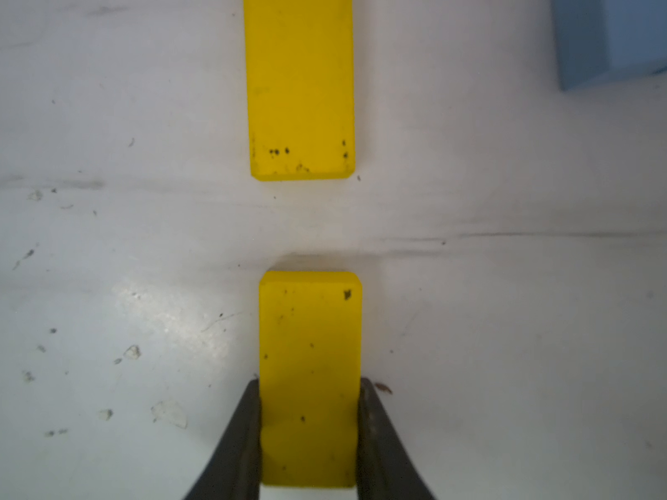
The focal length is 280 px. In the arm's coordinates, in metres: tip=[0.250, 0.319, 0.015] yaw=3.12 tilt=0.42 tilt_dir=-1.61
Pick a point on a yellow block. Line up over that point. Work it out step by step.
Yellow block: pixel (310, 329)
Going straight down, the gripper lands at: (308, 399)
Error right in the image: about 0.000 m
Error up in the image: about 0.028 m
Image right, in the arm's axes = (cos(yaw), sin(yaw)) = (cos(3.12), sin(3.12)) = (-1.000, 0.022)
Image up, in the arm's axes = (-sin(yaw), cos(yaw)) = (-0.022, -1.000)
Move = error right * image right + error up * image up = 0.000 * (-1.000, 0.022) + 0.028 * (-0.022, -1.000) = (-0.001, -0.028) m
Target = tip + move = (0.250, 0.319) + (-0.001, -0.028) = (0.249, 0.291) m
Distance to move = sqrt((-0.001)^2 + (-0.028)^2) = 0.028 m
Lined up before moving (within 0.02 m)? 0.028 >= 0.02, so no
